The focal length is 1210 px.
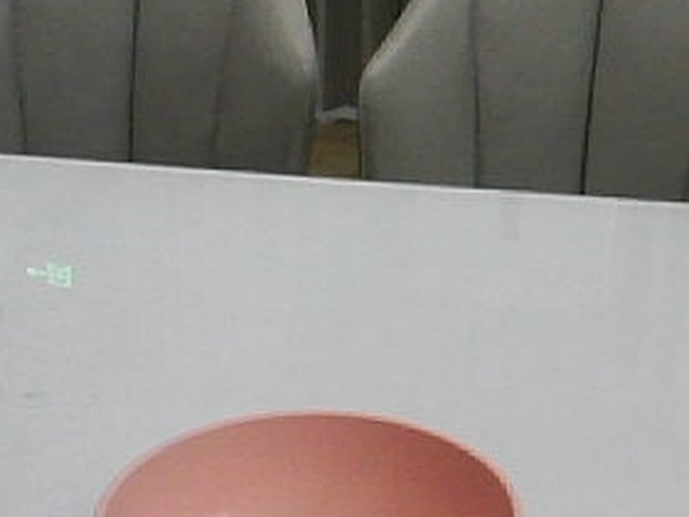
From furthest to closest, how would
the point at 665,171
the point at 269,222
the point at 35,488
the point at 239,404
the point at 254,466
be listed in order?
the point at 665,171 > the point at 269,222 > the point at 239,404 > the point at 35,488 > the point at 254,466

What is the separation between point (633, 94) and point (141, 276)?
2.401 feet

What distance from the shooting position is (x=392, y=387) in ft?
1.97

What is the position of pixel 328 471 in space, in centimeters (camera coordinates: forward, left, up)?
(44.8, 0.6, -7.9)

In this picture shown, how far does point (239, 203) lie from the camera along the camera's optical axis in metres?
0.88

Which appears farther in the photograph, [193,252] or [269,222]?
[269,222]

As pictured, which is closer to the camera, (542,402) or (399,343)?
(542,402)

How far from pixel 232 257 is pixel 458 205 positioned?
0.639 ft

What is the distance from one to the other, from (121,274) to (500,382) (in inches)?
10.10

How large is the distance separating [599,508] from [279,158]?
871mm

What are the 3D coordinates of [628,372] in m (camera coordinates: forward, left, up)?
(0.618, -0.147, -0.059)

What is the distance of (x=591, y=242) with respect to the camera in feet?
2.67

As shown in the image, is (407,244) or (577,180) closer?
(407,244)

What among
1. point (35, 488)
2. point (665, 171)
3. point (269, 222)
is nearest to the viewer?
point (35, 488)

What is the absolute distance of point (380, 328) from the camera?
0.67 meters

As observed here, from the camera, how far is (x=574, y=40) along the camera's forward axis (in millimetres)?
1323

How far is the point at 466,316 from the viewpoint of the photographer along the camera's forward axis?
69.0cm

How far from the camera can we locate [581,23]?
1.32 m

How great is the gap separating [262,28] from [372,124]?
17.9 cm

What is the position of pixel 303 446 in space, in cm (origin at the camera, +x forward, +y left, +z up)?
(44.6, 1.5, -7.0)

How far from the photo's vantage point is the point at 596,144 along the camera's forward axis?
4.342 feet

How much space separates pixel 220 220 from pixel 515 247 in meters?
0.20

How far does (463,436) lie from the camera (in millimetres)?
553
